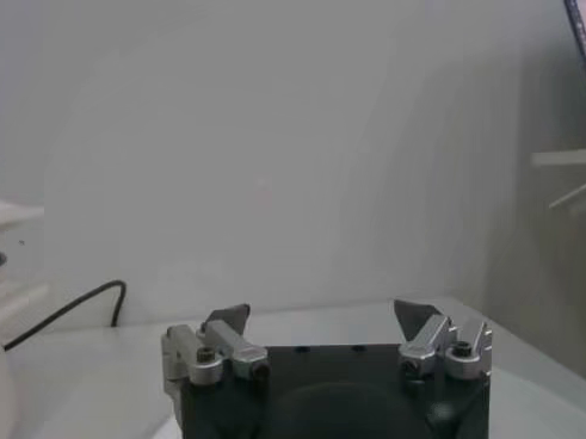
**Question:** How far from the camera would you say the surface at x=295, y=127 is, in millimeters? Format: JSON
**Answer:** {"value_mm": 565}

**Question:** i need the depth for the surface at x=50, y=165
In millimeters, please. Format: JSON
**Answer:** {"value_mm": 536}

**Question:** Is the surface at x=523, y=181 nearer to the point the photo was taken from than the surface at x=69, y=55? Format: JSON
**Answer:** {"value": false}

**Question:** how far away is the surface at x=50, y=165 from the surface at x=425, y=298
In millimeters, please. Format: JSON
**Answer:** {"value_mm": 573}

